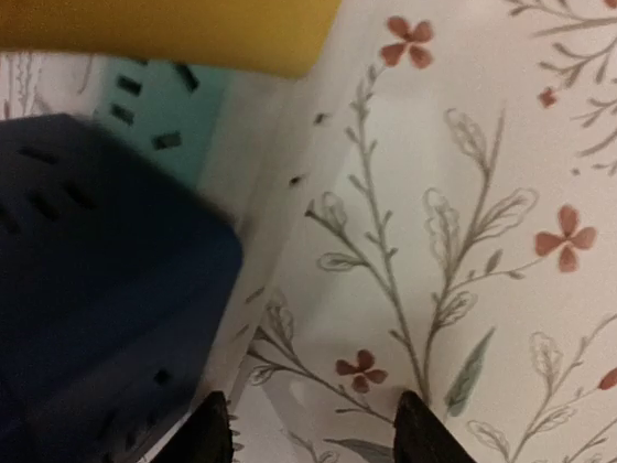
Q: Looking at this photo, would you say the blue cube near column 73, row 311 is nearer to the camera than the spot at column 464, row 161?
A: yes
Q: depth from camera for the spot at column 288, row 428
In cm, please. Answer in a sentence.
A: From where the picture was taken, the spot at column 288, row 428 is about 11.7 cm away.
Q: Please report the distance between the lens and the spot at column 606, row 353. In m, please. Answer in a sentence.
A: The estimated depth of the spot at column 606, row 353 from the camera is 0.069 m.
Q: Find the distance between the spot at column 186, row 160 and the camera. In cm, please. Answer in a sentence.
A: The spot at column 186, row 160 lies at roughly 8.0 cm from the camera.
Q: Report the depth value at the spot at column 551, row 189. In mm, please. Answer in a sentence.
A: The depth of the spot at column 551, row 189 is 67 mm.
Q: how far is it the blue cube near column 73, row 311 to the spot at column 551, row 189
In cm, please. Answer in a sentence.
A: The vector from the blue cube near column 73, row 311 to the spot at column 551, row 189 has a length of 9.1 cm.
